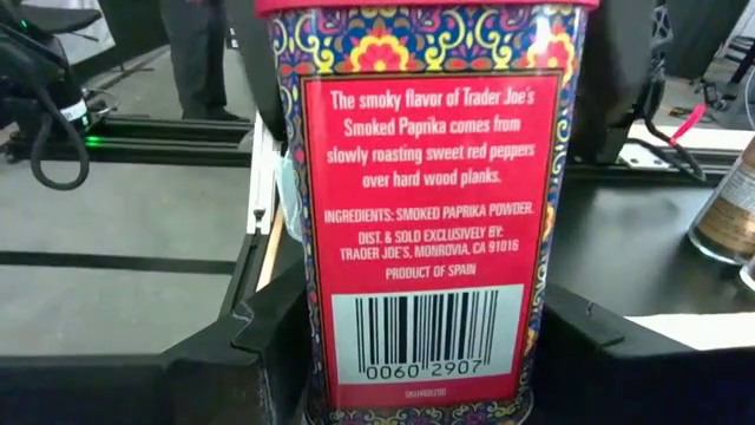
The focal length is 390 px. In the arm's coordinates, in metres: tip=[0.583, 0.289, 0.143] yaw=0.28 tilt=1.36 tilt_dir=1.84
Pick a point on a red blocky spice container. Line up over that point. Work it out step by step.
Red blocky spice container: at (428, 84)
Going straight down, the gripper lands: below the picture
Gap right in the picture ≈ -0.007 m
Gap up in the picture ≈ -0.027 m (as if seen from straight overhead; perspective puts the point's pixel above the landing spot)
Picture right, in the arm's axes = (cos(yaw), sin(yaw)) = (cos(0.28), sin(0.28)) = (0.961, 0.276)
Picture up, in the arm's axes = (-sin(yaw), cos(yaw)) = (-0.276, 0.961)
Move = gap right · picture right + gap up · picture up = -0.007 · (0.961, 0.276) + (-0.027) · (-0.276, 0.961) = (0.001, -0.028) m
New position = tip + move = (0.583, 0.289) + (0.001, -0.028) = (0.584, 0.261) m
Distance to move = √(0.001² + (-0.028)²) = 0.028 m
Lined up before the move (within 0.02 m)? 0.028 ≥ 0.02, so no
